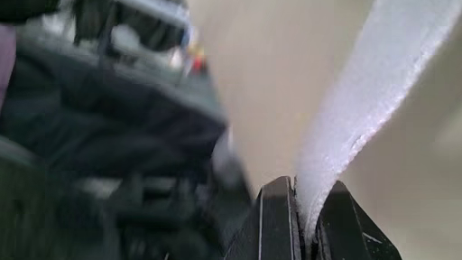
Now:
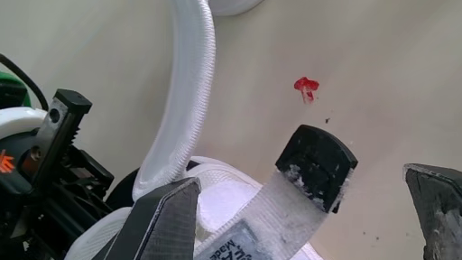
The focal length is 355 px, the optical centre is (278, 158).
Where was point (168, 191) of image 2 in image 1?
on the gripper
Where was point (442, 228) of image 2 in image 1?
on the gripper
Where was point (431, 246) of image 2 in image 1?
on the gripper
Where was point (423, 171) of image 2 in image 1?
on the gripper
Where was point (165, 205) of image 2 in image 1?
on the gripper
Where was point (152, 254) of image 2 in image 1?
on the gripper
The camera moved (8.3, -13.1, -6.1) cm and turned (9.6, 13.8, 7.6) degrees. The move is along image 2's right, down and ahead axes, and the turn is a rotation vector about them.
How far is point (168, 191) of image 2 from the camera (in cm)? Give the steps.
Match in image 1: it moves with the camera, so can't triangulate
Depth: about 9.1 cm
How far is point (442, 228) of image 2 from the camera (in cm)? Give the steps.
Match in image 1: it moves with the camera, so can't triangulate
Depth: about 8.2 cm
